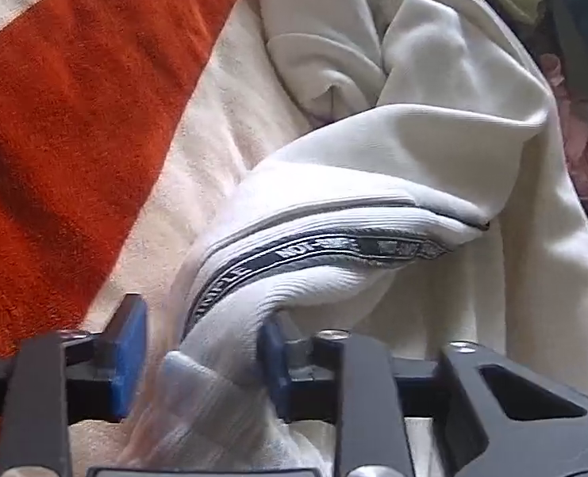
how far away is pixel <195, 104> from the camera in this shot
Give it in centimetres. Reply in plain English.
Seen from the camera, pixel <195, 104> lies at a depth of 29.4 centimetres.
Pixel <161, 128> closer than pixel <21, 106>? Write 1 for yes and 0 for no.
0
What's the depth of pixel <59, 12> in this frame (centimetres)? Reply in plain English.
Along the camera's viewing axis, pixel <59, 12> is 23.3 centimetres out.
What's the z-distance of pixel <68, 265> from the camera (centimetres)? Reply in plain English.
Pixel <68, 265> appears at a camera distance of 19.0 centimetres.
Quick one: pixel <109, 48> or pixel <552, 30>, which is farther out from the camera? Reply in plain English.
Out of pixel <552, 30> and pixel <109, 48>, the one further from the camera is pixel <552, 30>.
